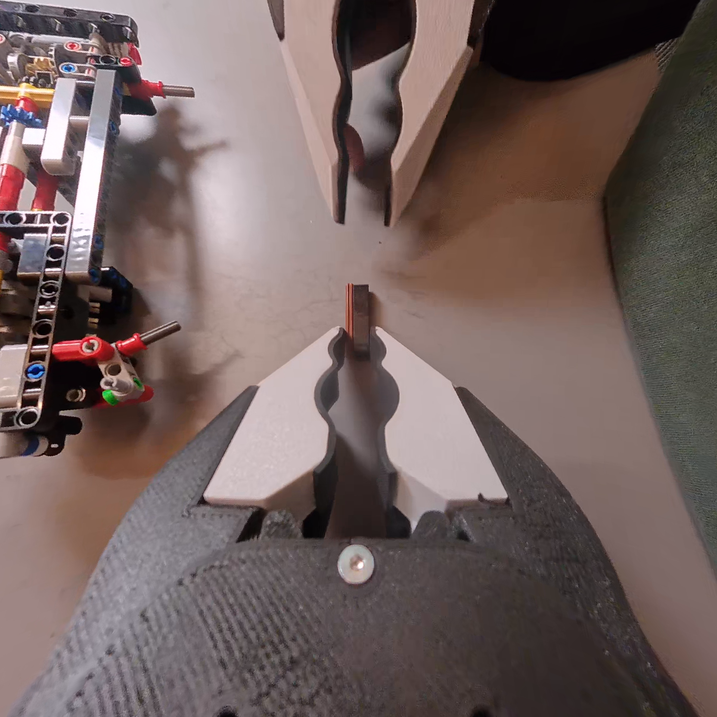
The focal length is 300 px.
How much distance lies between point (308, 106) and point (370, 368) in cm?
11.3

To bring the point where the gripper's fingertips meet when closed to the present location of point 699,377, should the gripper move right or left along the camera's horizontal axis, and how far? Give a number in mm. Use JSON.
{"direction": "right", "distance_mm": 142}

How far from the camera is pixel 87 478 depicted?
14.7cm

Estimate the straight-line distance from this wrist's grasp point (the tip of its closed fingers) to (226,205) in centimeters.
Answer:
11.0

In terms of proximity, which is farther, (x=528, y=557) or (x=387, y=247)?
(x=387, y=247)

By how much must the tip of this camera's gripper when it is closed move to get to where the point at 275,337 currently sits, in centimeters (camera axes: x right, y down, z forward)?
(-4.4, 0.4, 0.6)

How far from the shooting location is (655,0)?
0.17m

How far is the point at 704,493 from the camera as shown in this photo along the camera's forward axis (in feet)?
0.43

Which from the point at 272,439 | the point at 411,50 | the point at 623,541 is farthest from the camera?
the point at 623,541

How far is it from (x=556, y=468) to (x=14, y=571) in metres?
0.26

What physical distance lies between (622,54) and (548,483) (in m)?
0.26

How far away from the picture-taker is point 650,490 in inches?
5.37

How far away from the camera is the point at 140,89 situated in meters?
0.16

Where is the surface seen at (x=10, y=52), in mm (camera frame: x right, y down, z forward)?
(-171, -151, 148)

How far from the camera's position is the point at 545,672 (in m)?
0.04

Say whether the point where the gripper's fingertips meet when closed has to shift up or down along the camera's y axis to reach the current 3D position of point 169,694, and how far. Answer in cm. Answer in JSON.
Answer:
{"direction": "down", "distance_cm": 5.6}

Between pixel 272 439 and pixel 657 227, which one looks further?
pixel 657 227

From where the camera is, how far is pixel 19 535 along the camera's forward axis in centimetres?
14.3

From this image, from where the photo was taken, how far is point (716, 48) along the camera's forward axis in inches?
4.51

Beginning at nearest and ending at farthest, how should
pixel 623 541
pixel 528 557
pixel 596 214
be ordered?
1. pixel 528 557
2. pixel 623 541
3. pixel 596 214

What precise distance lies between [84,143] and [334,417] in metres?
0.18

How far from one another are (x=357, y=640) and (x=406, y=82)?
15.9 centimetres

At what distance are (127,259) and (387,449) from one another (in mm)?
186

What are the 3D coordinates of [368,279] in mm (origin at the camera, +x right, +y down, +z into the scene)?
(6, -43, 163)

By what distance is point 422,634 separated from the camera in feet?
0.14

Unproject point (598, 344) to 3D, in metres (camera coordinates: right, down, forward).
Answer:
(0.120, -0.007, 0.151)

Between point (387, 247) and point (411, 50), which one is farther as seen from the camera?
point (387, 247)
